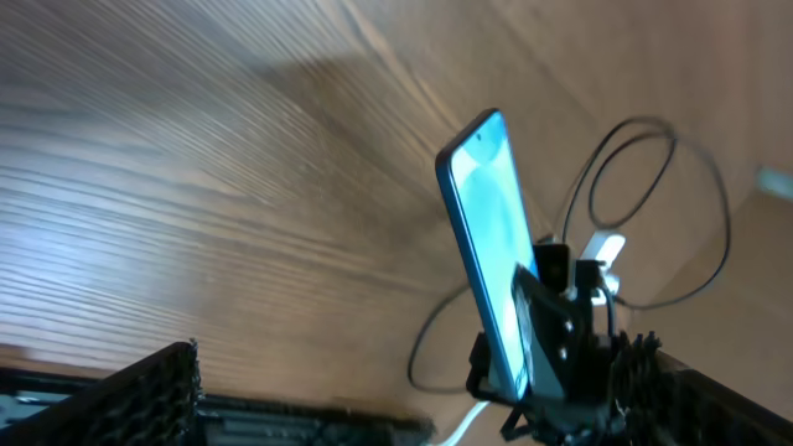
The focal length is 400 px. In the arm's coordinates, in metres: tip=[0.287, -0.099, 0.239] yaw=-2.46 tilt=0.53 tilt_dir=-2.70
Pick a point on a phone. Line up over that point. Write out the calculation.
Phone: pixel (475, 162)
Where the gripper would land: (219, 99)
Gap right in the picture ≈ 0.090 m
Gap up in the picture ≈ -0.001 m
Picture right, in the arm's axes = (cos(yaw), sin(yaw)) = (cos(-2.46), sin(-2.46)) = (-0.777, -0.630)
Picture up, in the arm's axes = (-sin(yaw), cos(yaw)) = (0.630, -0.777)
Move = gap right * picture right + gap up * picture up = 0.090 * (-0.777, -0.630) + (-0.001) * (0.630, -0.777) = (-0.071, -0.056) m
Target = tip + move = (0.287, -0.099) + (-0.071, -0.056) = (0.216, -0.155) m
Distance to move = sqrt((-0.071)^2 + (-0.056)^2) = 0.090 m
Lined up already (within 0.02 m)? 0.090 >= 0.02, so no
